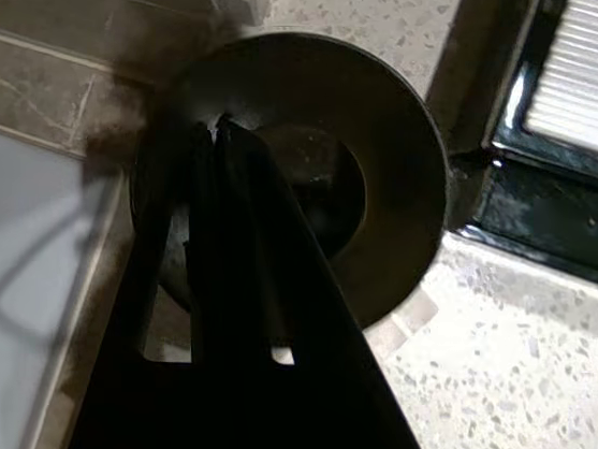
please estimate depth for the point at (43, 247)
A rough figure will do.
52 cm

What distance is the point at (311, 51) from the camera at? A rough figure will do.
17 cm

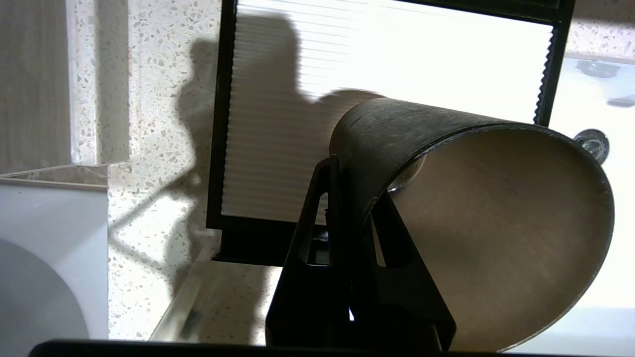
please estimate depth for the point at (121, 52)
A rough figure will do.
24 cm

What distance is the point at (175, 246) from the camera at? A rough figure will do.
28 cm

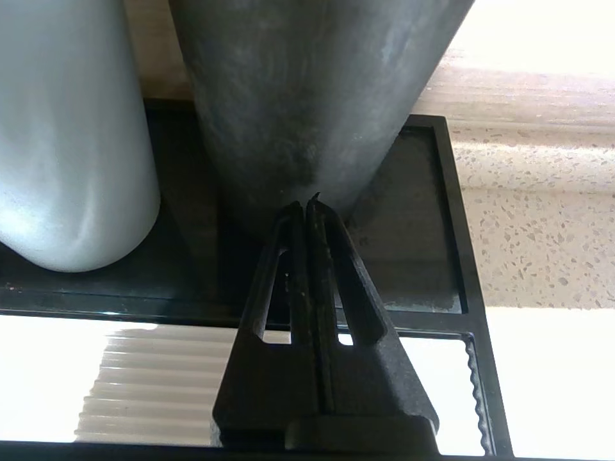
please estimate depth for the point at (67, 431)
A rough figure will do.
13 cm

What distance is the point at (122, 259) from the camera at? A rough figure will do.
15 cm

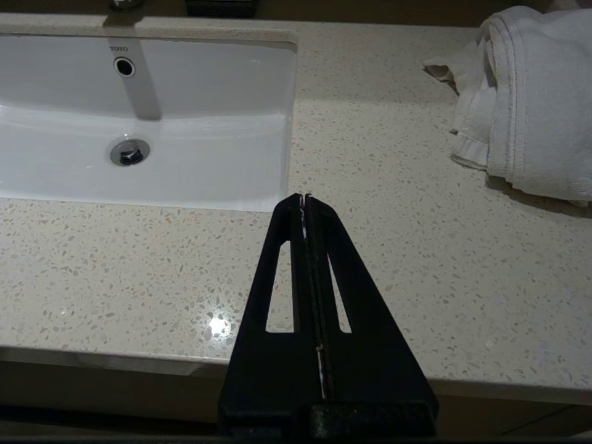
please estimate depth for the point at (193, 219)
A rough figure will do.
32 cm

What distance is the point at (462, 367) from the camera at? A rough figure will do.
26 cm

